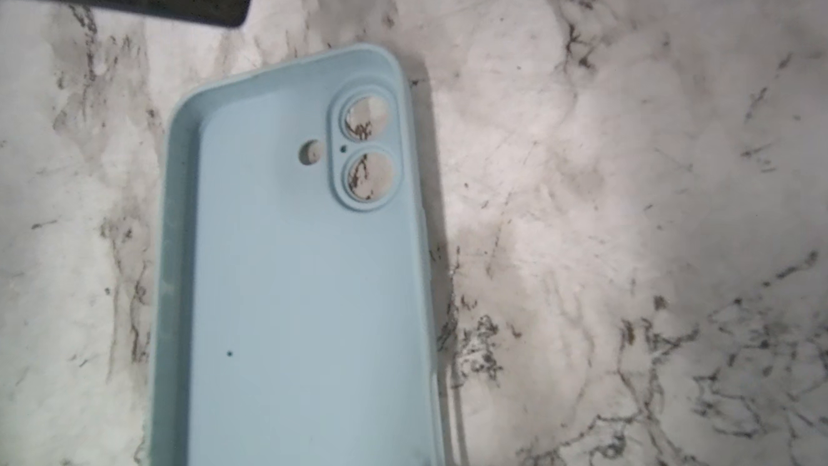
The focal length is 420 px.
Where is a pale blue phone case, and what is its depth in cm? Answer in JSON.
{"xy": [295, 429], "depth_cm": 10.8}
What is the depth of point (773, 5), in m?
0.11
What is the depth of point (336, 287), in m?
0.11
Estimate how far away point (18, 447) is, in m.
0.12
